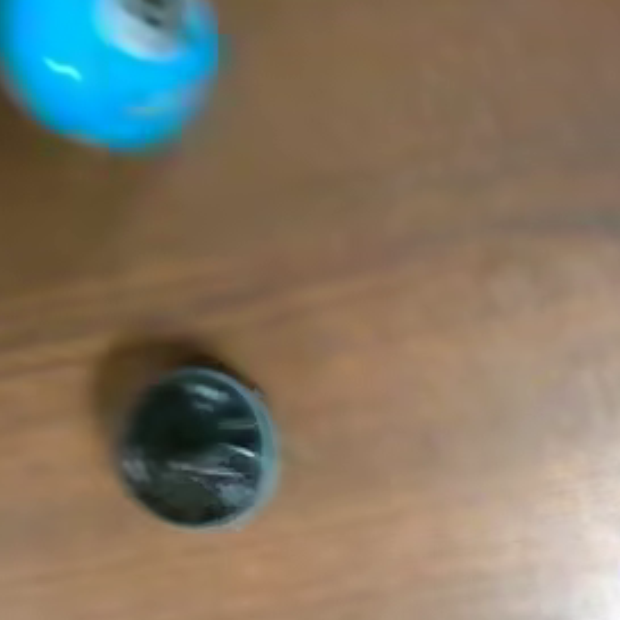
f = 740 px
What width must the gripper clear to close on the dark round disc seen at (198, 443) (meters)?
Maybe 0.050 m.

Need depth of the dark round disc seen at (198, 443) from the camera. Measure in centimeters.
It's about 23.0 cm away.

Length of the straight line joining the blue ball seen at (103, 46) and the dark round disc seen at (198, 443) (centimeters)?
Estimated: 11.6 cm.

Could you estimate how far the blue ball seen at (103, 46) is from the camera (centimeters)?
Somewhere near 18.6 cm.

